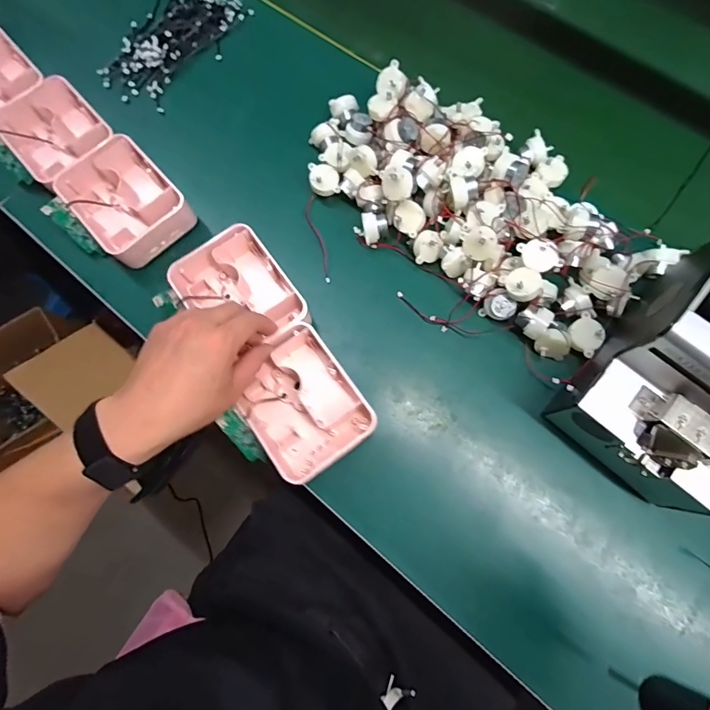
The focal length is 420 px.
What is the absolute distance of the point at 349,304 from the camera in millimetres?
455

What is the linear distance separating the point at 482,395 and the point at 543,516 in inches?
4.82

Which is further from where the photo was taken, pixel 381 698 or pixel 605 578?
pixel 381 698

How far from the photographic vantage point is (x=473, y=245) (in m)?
0.407

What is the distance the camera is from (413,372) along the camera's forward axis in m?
0.434

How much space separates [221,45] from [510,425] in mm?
601

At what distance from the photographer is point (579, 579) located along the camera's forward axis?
37.3 cm

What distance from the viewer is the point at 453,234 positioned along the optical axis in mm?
430

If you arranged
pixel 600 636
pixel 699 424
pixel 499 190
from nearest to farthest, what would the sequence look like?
1. pixel 699 424
2. pixel 600 636
3. pixel 499 190

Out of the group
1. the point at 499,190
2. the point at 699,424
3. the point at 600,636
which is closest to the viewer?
the point at 699,424

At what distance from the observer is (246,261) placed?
47.0 centimetres

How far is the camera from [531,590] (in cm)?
38.7

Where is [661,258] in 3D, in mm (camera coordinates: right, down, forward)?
(309, -98, 409)

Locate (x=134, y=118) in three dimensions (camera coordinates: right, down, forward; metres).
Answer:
(-0.276, -0.298, 0.523)

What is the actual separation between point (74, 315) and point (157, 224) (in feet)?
2.966

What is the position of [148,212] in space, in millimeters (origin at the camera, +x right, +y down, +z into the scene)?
(-224, -157, 457)

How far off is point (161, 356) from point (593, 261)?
1.359 ft

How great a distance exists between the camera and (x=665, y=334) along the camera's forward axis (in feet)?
0.925

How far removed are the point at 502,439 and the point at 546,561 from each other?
11.5 cm

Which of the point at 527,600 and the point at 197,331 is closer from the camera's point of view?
the point at 197,331

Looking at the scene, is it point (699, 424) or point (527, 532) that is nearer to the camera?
point (699, 424)

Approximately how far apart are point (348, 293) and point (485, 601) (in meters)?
0.336

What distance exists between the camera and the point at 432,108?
45.9cm
